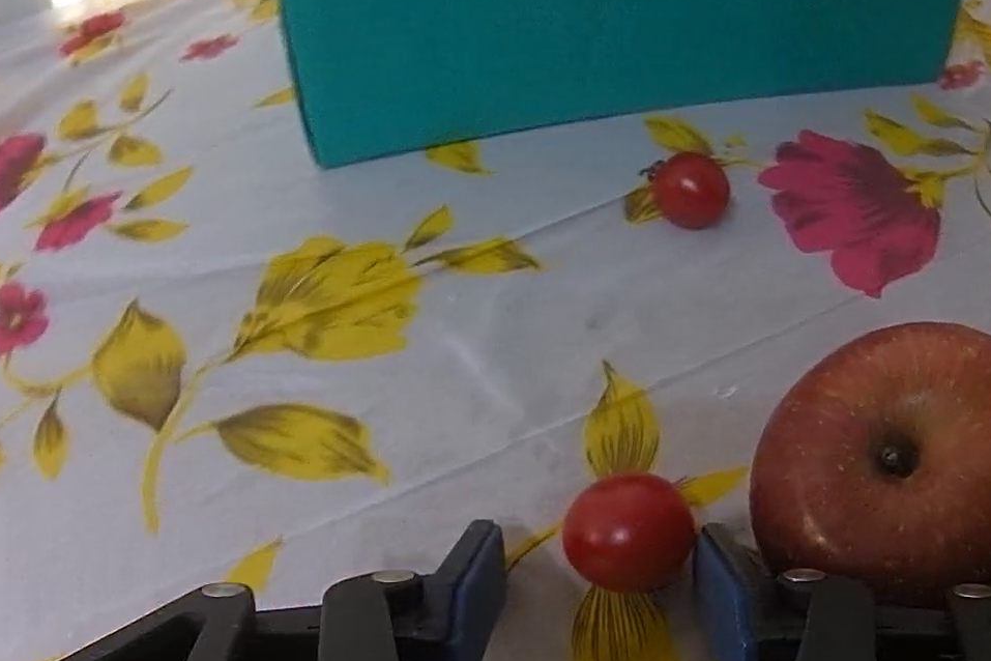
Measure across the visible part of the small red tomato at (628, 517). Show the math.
Physical span ≈ 2.3 cm
Edge pixels: (628, 475), (628, 591)
Span in pixels = 591 - 475 = 116 px
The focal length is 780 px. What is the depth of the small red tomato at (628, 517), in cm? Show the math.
Depth = focal length · physical span / span in pixels = 780 · 2.3 / 116 = 15.5 cm
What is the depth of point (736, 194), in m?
0.257
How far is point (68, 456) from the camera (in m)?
0.180
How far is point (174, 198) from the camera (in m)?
0.257
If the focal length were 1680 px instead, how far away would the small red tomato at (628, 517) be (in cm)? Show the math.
Depth = focal length · physical span / span in pixels = 1680 · 2.3 / 116 = 33.3 cm
